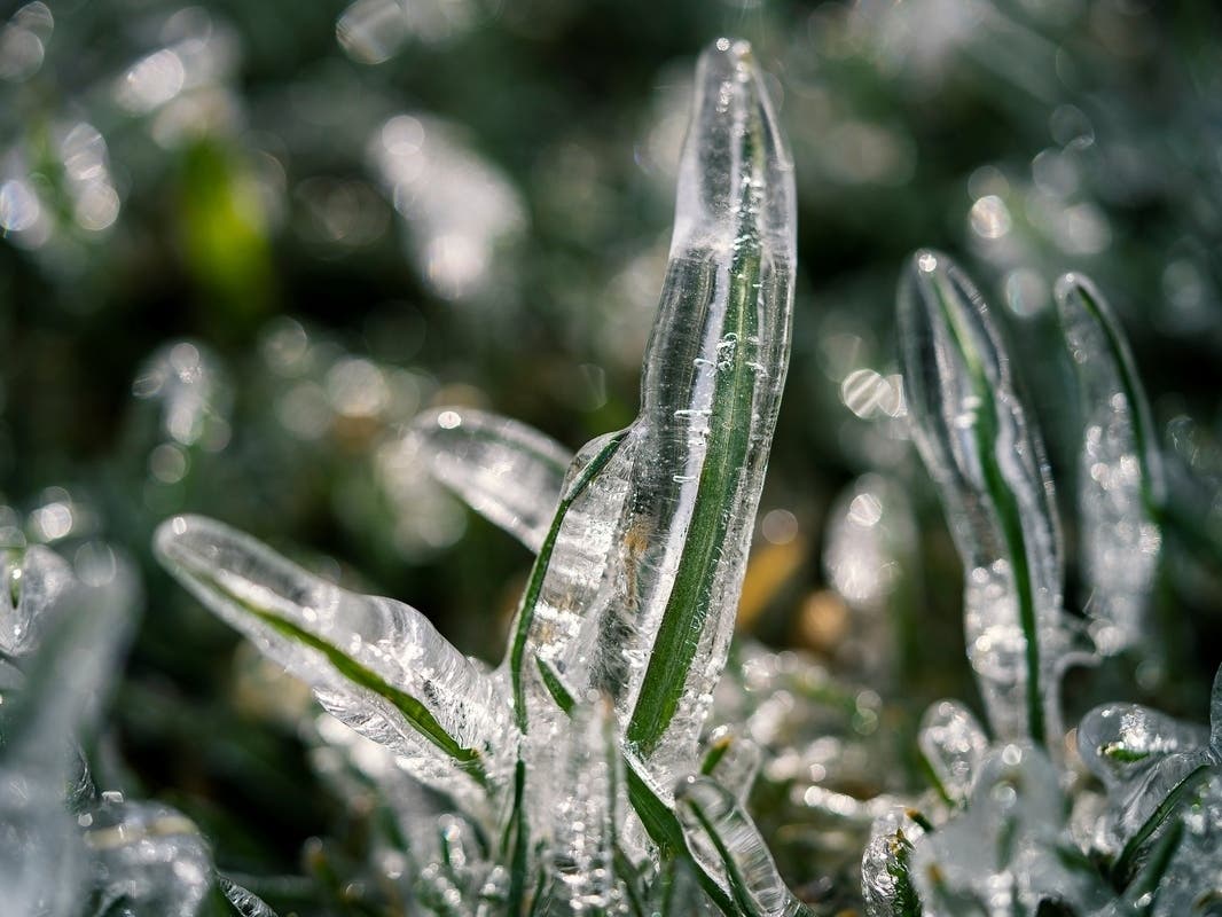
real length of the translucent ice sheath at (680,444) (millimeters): 57
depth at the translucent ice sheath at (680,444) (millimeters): 146
